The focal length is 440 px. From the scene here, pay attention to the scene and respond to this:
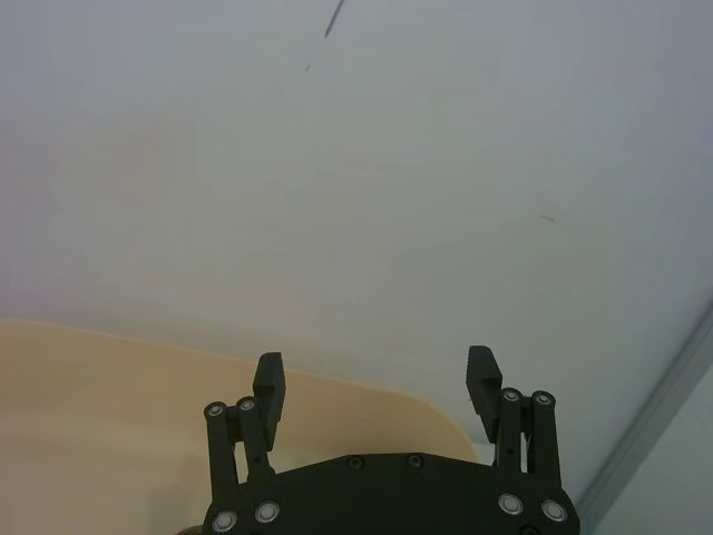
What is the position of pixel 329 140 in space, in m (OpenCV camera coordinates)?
(-0.020, -0.088, 0.303)

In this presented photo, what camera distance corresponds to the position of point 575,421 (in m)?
0.419

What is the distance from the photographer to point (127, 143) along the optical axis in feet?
0.970

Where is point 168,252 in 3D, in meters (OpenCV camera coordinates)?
(-0.145, -0.012, 0.334)

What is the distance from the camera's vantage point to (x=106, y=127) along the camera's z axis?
0.953ft

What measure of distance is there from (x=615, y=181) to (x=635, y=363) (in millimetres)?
177

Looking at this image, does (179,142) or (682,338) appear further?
(682,338)

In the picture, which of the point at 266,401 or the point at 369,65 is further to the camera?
the point at 369,65

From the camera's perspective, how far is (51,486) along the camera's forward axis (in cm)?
26.3

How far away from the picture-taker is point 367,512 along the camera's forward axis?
0.101 metres

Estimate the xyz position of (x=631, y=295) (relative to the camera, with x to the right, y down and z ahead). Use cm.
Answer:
(22.9, 2.4, 36.4)

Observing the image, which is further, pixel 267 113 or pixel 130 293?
pixel 130 293

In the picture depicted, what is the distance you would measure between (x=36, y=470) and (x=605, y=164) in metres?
0.432

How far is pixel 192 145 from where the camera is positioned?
0.296 metres

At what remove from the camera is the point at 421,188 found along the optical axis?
0.320 meters

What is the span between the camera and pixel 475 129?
30.5 cm

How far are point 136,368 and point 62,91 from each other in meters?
0.188

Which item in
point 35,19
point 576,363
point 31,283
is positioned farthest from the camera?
point 576,363

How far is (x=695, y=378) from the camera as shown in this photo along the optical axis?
1.234 ft

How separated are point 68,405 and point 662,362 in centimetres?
48.4

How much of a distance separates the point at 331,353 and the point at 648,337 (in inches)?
10.97

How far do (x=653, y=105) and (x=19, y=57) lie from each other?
0.420 metres

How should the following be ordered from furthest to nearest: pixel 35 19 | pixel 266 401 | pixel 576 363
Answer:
pixel 576 363 → pixel 35 19 → pixel 266 401
